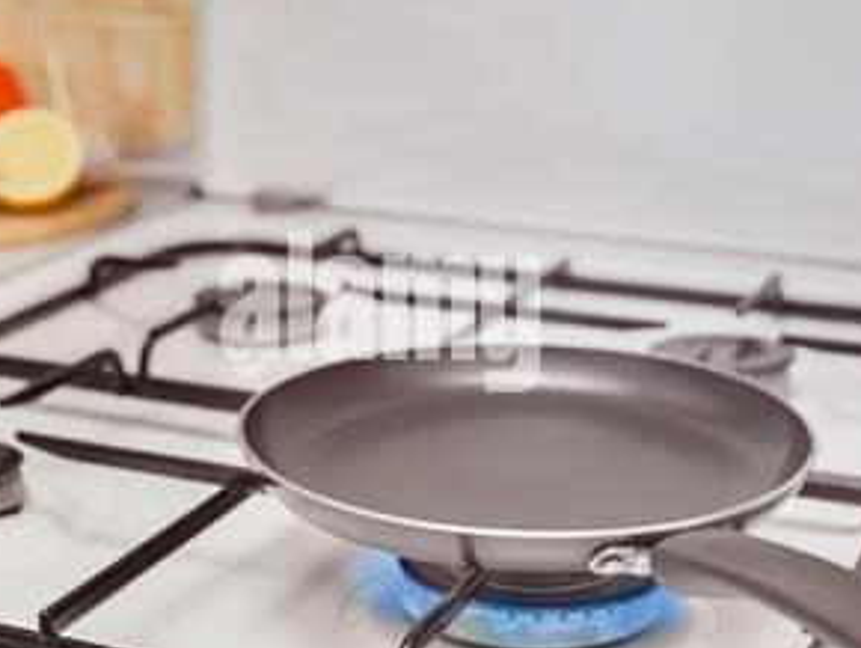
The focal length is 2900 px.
**Question:** Check which of the yellow lemon and the point at 500,474 is farther from the camera.
[A] the yellow lemon
[B] the point at 500,474
**Answer:** [A] the yellow lemon

**Question:** Check which of the burner cap at 535,587 and the point at 405,325 is farther from the camera.
[A] the burner cap at 535,587
[B] the point at 405,325
**Answer:** [B] the point at 405,325

**Question:** Check which of the point at 369,31 and the frying pan at 589,491 is farther from the camera.
[A] the point at 369,31
[B] the frying pan at 589,491
**Answer:** [A] the point at 369,31

**Question:** In three-dimensional space, how far apart are the point at 105,399 and the frying pan at 589,491?
[A] 2.4 m
[B] 0.3 m
[C] 1.2 m
[D] 0.6 m
**Answer:** [B] 0.3 m

